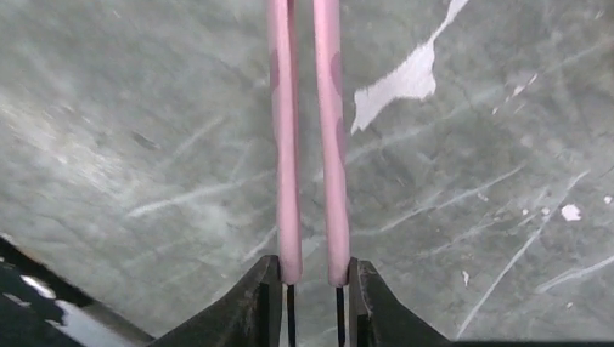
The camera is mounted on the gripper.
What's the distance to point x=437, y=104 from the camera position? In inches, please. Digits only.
7
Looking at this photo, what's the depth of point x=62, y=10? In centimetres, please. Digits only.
17
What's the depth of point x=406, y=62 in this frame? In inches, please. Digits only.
7
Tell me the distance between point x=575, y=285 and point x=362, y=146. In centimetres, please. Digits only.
10
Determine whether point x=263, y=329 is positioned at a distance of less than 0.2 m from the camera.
Yes
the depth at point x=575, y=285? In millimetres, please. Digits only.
198
